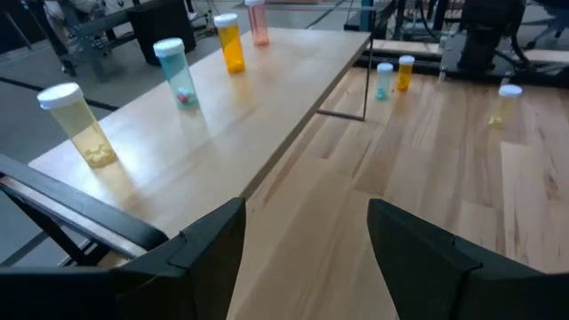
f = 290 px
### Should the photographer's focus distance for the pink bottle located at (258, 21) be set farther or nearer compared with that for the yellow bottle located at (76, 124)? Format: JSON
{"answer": "farther"}

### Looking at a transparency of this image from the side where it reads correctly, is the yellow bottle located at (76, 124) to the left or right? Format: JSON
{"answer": "left"}

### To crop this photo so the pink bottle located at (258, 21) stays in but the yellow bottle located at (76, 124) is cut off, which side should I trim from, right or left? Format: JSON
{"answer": "left"}

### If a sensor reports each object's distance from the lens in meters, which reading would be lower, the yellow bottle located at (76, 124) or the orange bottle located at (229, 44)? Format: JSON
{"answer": "the yellow bottle"}

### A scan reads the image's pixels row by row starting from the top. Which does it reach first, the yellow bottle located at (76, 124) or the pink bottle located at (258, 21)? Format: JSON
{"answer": "the pink bottle"}

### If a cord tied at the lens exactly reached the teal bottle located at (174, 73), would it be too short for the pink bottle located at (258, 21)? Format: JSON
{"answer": "yes"}

